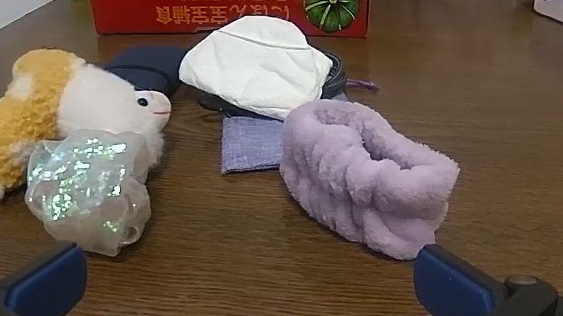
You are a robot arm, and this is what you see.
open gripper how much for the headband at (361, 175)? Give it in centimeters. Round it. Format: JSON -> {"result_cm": 6}
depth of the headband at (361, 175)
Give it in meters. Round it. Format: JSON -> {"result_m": 0.21}
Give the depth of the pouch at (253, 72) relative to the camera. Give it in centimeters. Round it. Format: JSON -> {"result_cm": 37}
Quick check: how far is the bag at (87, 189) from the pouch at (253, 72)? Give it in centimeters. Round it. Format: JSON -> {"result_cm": 18}
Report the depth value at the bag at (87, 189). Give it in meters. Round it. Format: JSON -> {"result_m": 0.22}
